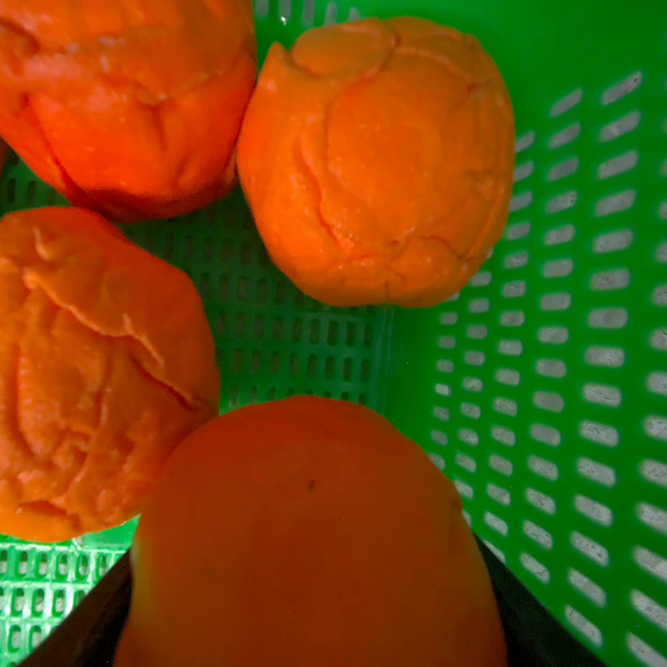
The gripper's remaining advance to be level with the orange seen at column 378, row 130 is 2.3 cm.
The up/down move of the end effector in its own frame that lines it up with the green basket seen at column 608, row 387 is 4.3 cm up.
With respect to the gripper tips, the lateral displacement of the green basket seen at column 608, row 387 is 6.3 cm right.
Measured against the claw, the orange seen at column 378, row 130 lies right.
